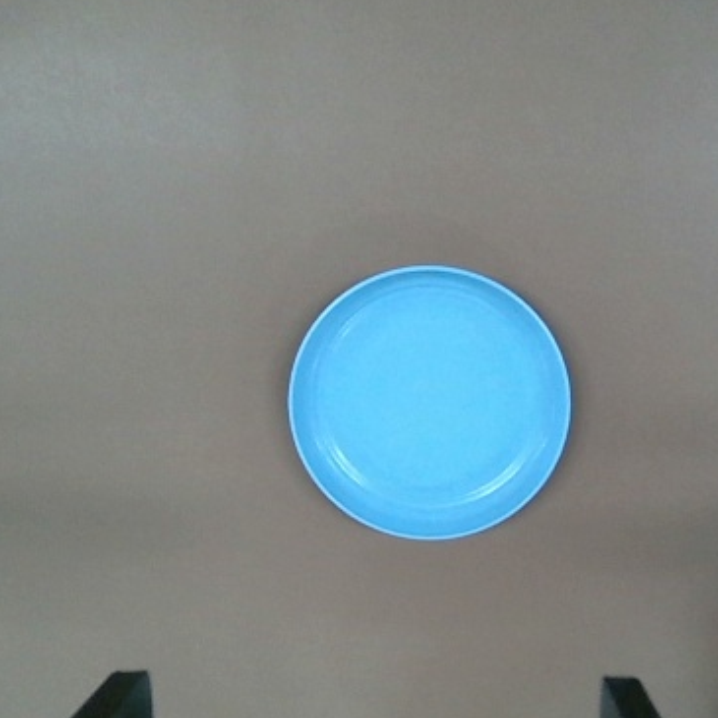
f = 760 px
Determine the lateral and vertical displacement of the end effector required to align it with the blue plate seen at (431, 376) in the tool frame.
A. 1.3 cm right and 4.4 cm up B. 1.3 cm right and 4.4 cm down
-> A. 1.3 cm right and 4.4 cm up
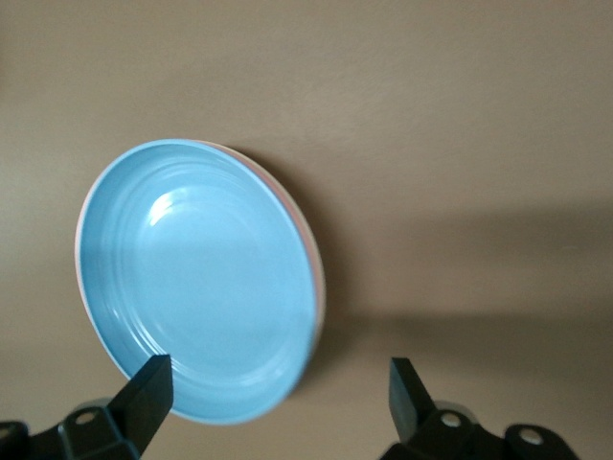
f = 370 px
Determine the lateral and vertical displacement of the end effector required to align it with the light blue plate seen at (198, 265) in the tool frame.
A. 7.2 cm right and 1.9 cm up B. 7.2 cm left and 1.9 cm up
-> B. 7.2 cm left and 1.9 cm up
